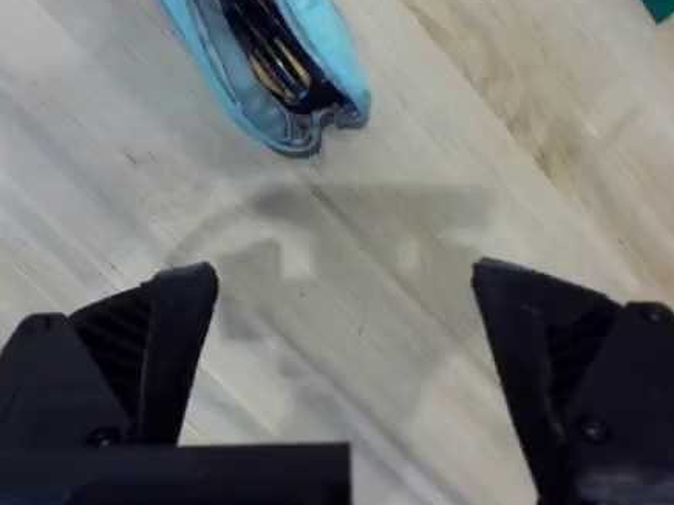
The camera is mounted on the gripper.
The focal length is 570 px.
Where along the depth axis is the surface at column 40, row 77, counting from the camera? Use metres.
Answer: ~0.373 m.
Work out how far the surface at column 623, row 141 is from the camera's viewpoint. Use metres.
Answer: ~0.422 m.
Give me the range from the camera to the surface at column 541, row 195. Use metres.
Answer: ~0.422 m.
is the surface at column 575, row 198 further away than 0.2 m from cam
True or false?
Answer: True.
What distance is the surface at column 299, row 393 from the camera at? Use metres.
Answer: ~0.425 m.
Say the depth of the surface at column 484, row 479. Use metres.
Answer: ~0.452 m.
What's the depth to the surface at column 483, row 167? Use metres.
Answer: ~0.414 m.
